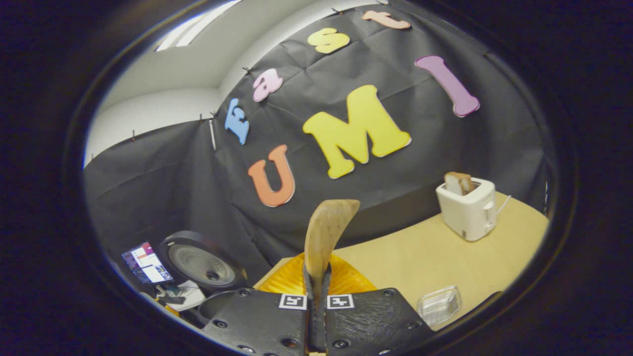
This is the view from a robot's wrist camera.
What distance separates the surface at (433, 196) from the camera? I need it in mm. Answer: 493
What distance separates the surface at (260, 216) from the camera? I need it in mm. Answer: 926
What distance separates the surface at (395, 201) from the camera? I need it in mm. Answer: 565
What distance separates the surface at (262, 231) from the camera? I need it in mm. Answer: 979
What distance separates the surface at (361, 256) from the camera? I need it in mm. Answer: 591
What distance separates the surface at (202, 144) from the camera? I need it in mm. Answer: 991
